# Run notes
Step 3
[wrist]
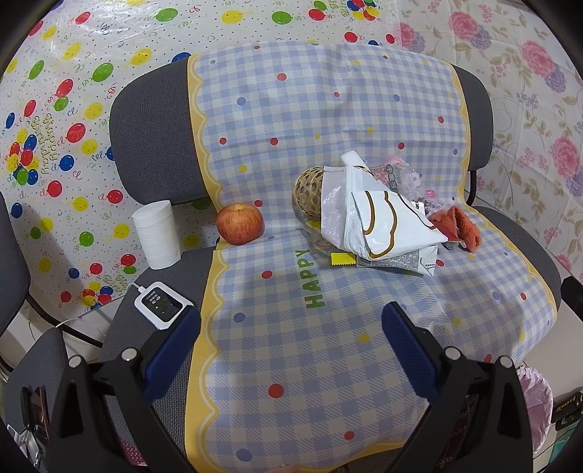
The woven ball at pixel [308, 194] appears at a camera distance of 324 mm.
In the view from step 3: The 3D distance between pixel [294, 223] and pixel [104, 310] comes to 692 mm.
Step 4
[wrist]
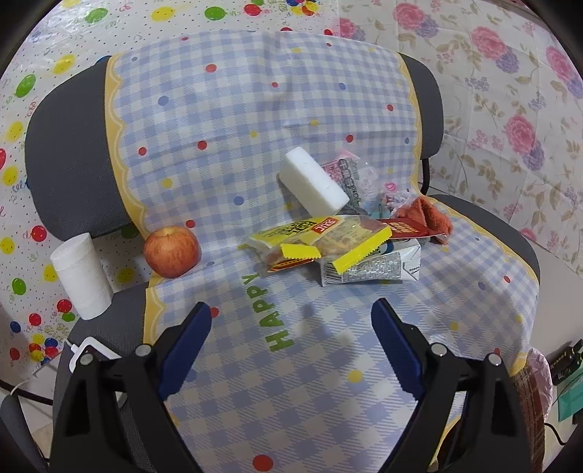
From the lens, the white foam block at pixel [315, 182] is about 273 mm away.
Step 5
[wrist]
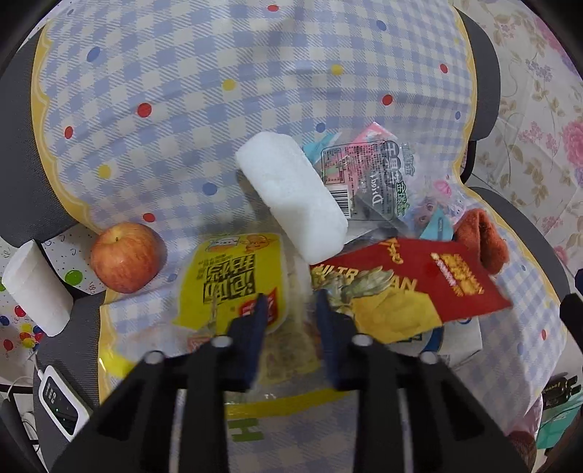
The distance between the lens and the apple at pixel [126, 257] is 173 mm.
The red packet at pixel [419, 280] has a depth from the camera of 128 mm.
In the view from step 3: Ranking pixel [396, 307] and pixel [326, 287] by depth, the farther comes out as pixel [326, 287].
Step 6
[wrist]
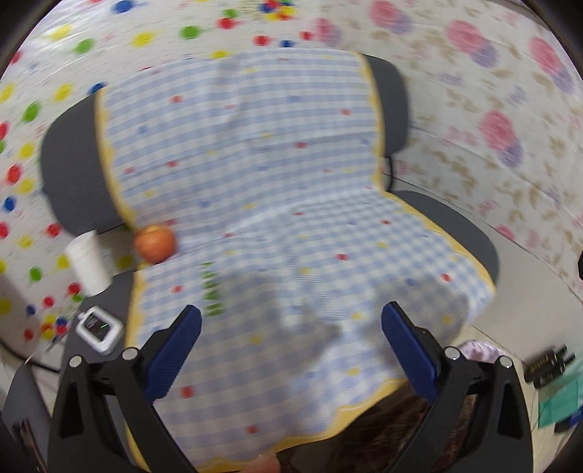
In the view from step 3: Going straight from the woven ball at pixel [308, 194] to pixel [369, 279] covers 149 mm.
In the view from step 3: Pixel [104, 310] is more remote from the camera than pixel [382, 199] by 309 mm.
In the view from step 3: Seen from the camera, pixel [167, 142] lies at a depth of 310 mm.
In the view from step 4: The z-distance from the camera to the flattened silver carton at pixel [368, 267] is 200 mm.
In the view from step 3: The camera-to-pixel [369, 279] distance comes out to 270 mm.
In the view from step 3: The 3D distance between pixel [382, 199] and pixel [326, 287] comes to 128 mm.
